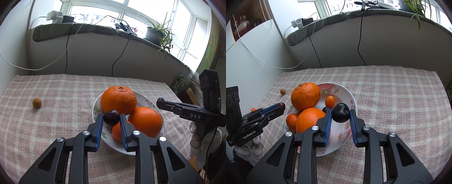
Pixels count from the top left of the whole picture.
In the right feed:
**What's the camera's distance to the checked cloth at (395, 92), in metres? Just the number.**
0.185

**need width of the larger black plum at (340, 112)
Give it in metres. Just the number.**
0.022

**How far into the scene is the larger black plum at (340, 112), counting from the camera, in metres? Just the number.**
0.107

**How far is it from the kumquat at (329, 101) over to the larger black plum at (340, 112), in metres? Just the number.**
0.088

